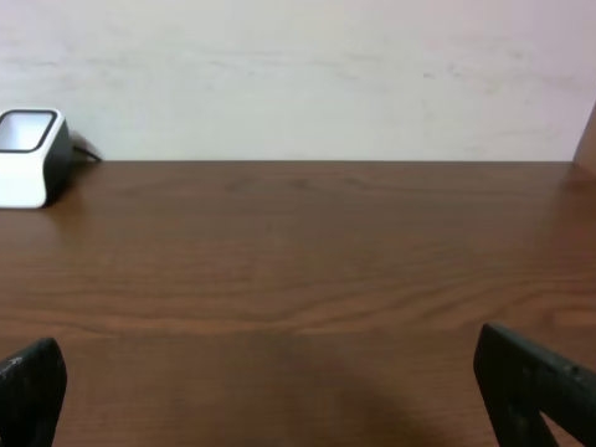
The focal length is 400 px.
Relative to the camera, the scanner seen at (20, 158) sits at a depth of 42.3 cm.
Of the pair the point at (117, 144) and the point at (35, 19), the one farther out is the point at (117, 144).
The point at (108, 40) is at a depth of 49.7 cm.
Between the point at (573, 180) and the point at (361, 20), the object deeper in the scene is the point at (573, 180).
